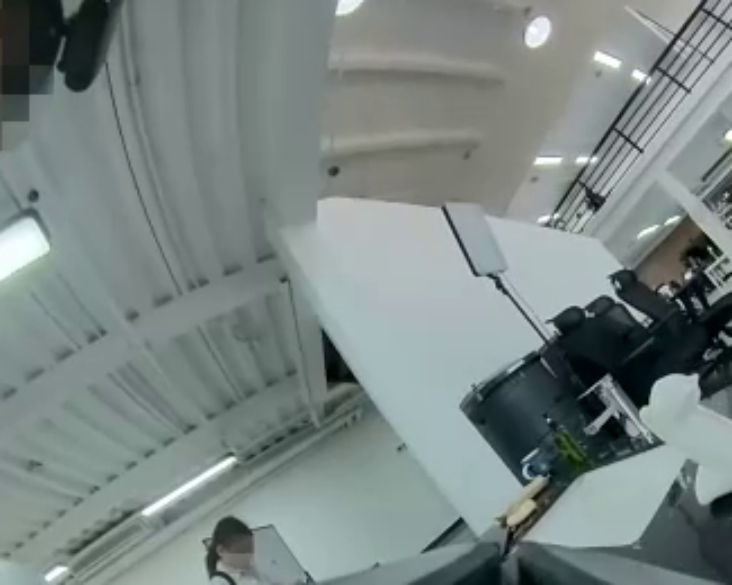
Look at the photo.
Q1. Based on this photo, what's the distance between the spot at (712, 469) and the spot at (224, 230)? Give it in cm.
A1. 253.8 cm

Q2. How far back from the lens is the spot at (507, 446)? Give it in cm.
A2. 156.3 cm

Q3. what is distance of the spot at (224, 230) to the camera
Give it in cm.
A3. 231.9 cm

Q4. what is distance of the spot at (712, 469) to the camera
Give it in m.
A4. 0.201 m

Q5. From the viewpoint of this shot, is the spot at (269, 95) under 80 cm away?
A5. No

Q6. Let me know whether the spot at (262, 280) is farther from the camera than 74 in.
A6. Yes

